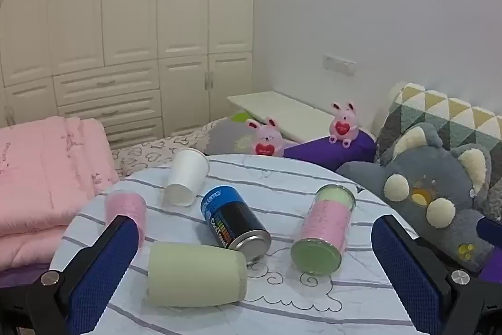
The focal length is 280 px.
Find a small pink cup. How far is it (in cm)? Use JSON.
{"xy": [128, 203], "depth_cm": 36.4}
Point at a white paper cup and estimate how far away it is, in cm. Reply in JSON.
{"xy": [189, 170], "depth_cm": 46.2}
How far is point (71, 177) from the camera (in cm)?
82.1
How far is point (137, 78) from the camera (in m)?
1.850
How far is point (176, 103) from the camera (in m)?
2.070
